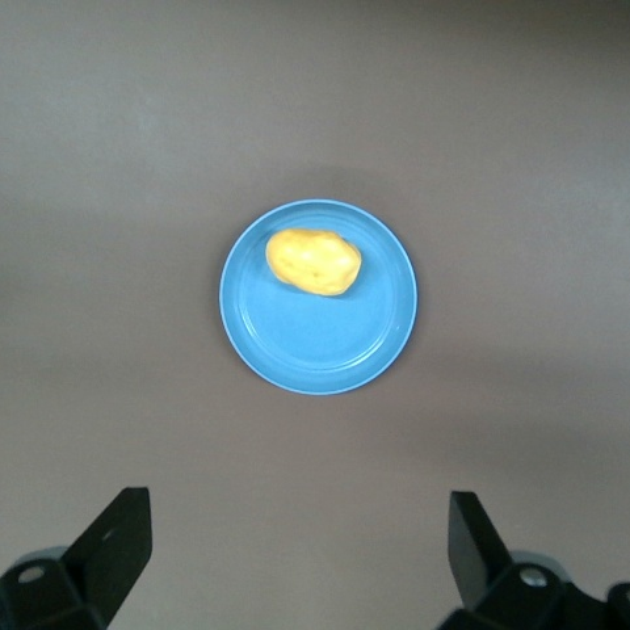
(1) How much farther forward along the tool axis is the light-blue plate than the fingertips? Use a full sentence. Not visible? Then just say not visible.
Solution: Moving straight along its axis, the tool tip reaches the level of the light-blue plate after 367mm.
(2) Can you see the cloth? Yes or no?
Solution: No.
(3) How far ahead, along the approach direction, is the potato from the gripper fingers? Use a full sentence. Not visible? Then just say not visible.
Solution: The approach-axis offset between the TCP and the potato is 317mm.
